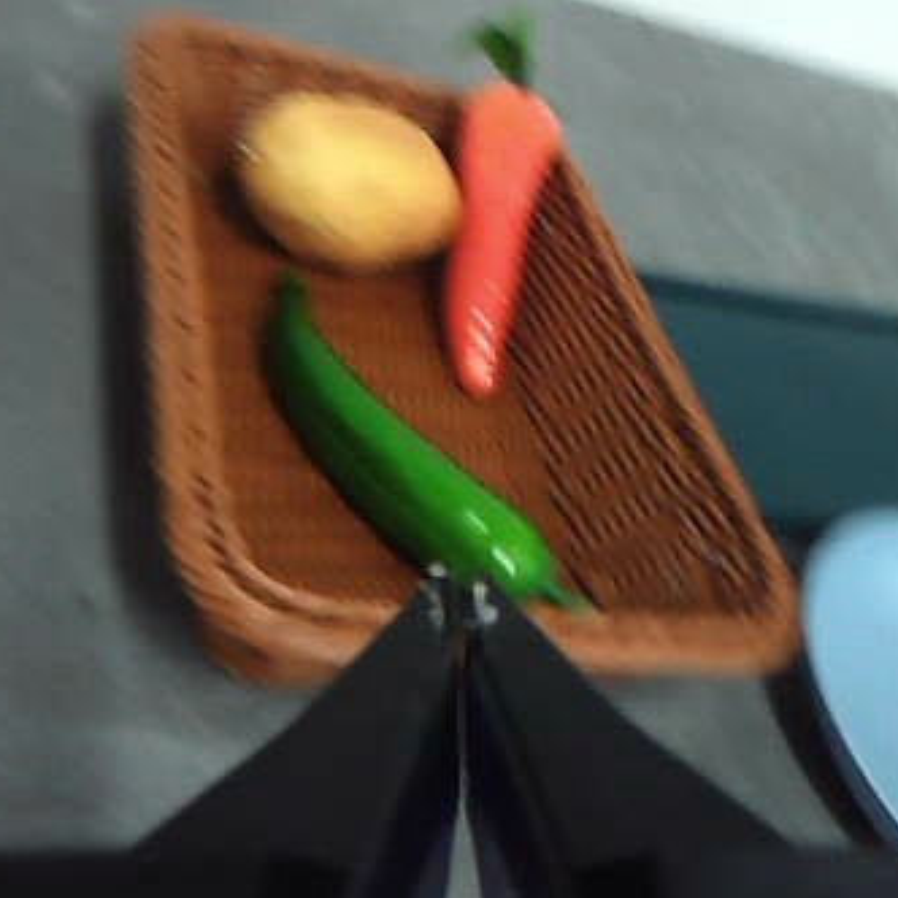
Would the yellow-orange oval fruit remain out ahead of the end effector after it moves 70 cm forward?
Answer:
No
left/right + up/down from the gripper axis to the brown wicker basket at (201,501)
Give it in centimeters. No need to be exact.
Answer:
6 cm left; 7 cm down
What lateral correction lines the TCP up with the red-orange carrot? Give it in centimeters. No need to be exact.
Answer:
1 cm right
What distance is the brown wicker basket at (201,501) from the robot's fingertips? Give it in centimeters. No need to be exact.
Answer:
~19 cm
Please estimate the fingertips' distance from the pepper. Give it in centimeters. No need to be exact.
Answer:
~25 cm
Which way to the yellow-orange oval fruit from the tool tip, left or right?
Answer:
Left
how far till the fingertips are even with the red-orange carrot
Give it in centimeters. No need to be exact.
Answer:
~35 cm
